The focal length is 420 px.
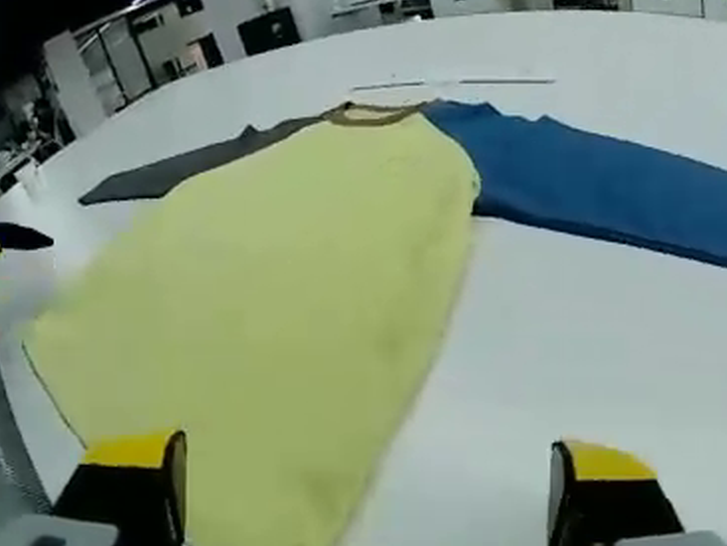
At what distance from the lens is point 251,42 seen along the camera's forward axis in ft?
8.468

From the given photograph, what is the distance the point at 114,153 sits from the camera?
78.2 centimetres

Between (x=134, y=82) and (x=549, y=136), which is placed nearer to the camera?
(x=549, y=136)

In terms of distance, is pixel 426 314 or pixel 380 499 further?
pixel 426 314

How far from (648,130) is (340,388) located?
0.317m

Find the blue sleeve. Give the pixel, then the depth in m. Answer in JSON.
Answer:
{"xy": [678, 213], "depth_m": 0.199}

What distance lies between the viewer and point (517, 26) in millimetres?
691

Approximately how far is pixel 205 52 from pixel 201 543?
157.78 inches

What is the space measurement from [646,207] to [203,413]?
0.902ft

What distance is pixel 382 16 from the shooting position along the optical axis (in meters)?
2.829

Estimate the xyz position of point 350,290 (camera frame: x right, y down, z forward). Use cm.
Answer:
(-0.7, 1.0, 23.2)

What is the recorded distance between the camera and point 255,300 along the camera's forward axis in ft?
0.817

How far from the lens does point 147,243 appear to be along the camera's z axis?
1.165 ft

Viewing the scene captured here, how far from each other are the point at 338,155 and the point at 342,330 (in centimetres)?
21.3

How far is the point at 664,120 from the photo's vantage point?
0.936 ft

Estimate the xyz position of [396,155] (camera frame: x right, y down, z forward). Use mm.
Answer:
(28, -98, 343)

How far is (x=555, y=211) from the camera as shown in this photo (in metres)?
0.233

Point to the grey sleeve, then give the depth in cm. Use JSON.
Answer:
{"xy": [183, 157], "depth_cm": 54.5}

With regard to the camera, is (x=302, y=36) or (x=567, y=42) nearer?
(x=567, y=42)
